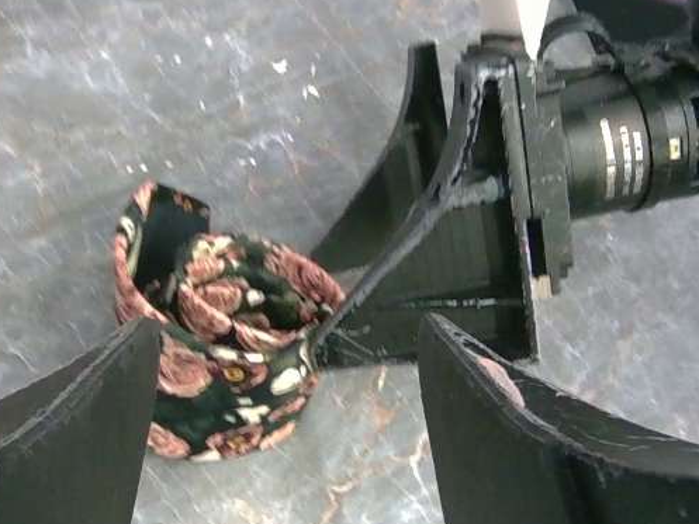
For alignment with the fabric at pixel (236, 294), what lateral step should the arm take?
Left: 0.021 metres
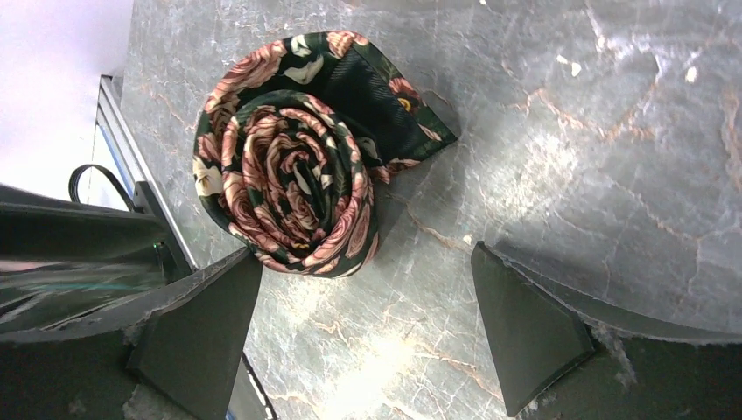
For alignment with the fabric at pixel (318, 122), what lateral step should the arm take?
Left: 0.018 metres
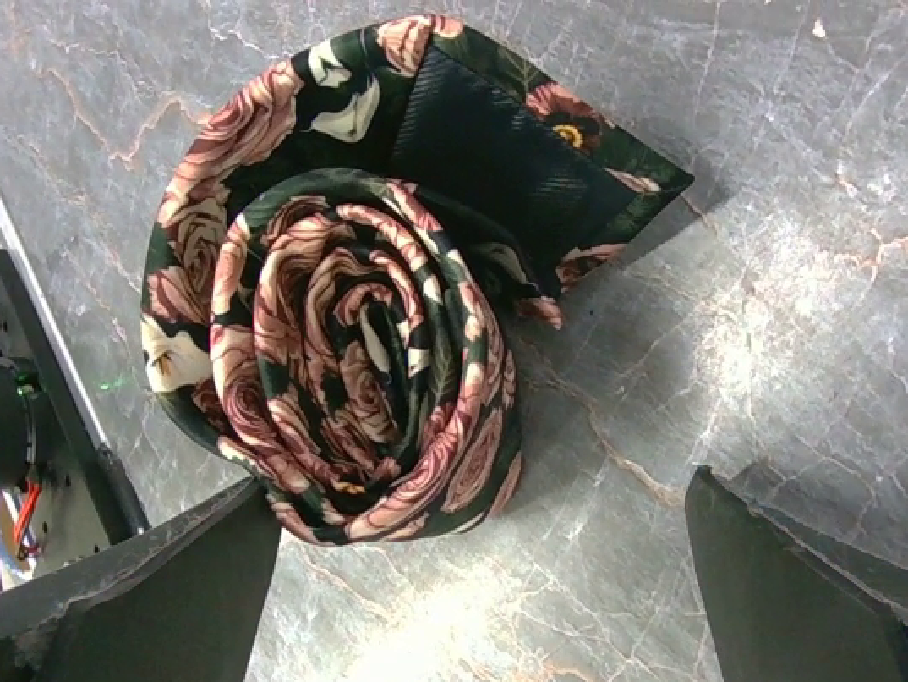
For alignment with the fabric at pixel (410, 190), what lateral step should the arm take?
Left: 0.014 metres
